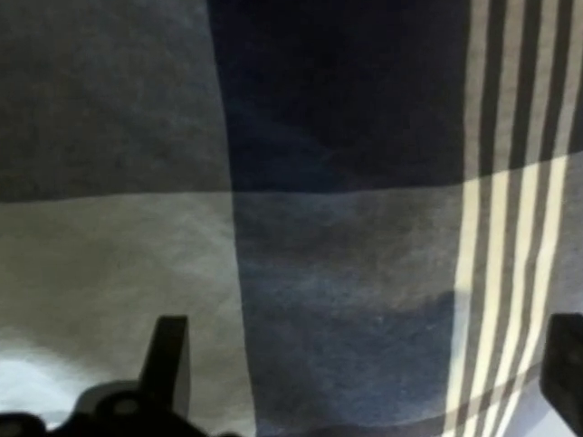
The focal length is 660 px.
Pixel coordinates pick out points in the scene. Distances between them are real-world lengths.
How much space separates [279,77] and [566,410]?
0.325ft

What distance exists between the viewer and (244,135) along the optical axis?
0.157 metres

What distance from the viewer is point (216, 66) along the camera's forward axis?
150 millimetres

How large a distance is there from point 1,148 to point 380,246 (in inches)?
3.77

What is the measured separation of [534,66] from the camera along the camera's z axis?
176mm

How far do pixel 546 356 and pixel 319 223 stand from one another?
6.3 cm

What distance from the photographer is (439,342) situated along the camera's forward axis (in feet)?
0.643

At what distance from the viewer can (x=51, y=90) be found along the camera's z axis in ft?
0.477

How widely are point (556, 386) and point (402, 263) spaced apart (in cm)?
4.8

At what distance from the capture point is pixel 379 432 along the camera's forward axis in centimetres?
20.0

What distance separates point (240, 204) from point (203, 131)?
20 mm

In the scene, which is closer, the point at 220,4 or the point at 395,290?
the point at 220,4

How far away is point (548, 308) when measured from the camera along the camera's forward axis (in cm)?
22.0

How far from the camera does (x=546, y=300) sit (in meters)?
0.218

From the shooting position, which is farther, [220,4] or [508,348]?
[508,348]

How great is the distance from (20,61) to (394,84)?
8.5 cm

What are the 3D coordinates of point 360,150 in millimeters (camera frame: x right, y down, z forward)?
(17, -16, 164)

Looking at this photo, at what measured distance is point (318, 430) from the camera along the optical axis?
0.193m

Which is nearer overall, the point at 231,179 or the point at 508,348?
the point at 231,179

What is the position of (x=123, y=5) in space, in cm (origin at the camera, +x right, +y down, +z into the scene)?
(-3.6, -4.5, 14.2)

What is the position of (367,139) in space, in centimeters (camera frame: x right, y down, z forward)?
(1.8, -1.9, 16.4)
